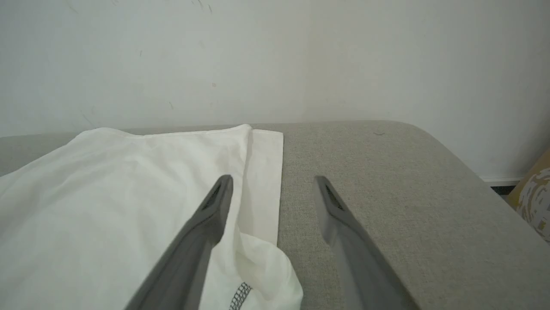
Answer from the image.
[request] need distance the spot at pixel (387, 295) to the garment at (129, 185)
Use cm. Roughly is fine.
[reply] About 29 cm, straight-line.
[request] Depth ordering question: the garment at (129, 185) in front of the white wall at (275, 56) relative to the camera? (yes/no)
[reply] Yes
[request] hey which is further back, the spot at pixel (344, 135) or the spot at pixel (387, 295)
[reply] The spot at pixel (344, 135).
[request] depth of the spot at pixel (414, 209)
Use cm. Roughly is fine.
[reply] It's roughly 23 cm from the lens.
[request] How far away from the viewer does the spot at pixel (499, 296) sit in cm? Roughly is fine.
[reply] I'd estimate 16 cm.
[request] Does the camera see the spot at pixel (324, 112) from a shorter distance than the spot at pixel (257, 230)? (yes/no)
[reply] No
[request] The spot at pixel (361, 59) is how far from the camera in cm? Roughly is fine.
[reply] That's 46 cm.
